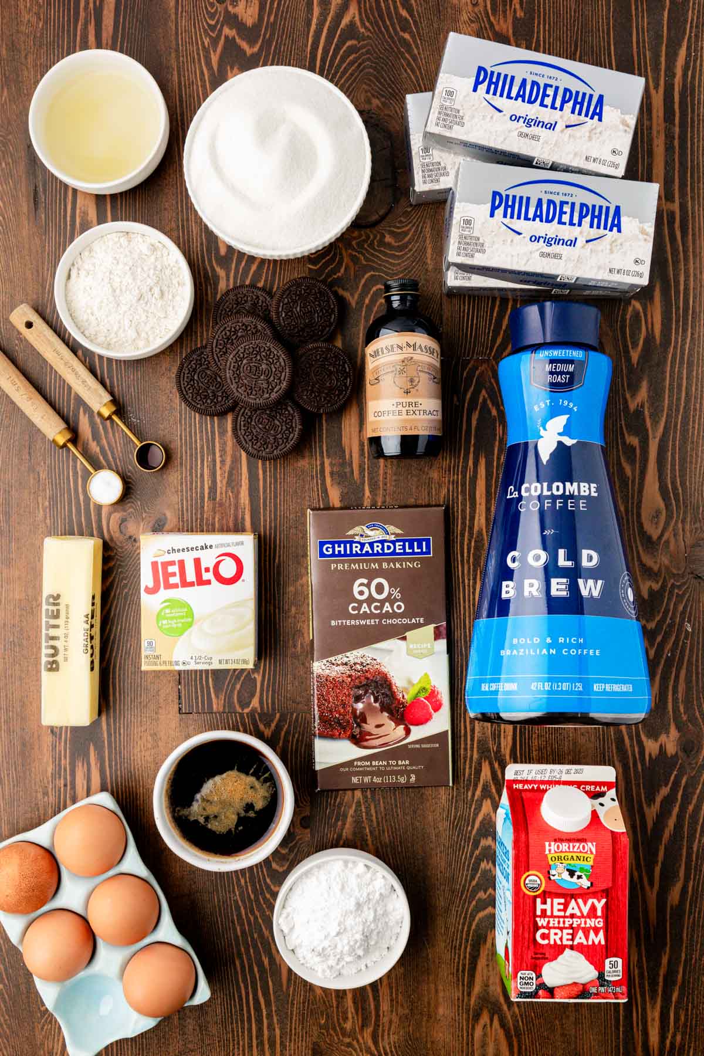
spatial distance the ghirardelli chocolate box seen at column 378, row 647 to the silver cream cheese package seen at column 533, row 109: 34.6 centimetres
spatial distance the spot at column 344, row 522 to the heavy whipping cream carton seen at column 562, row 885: 25.5 centimetres
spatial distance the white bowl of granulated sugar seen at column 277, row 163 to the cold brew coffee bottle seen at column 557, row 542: 28.4 centimetres
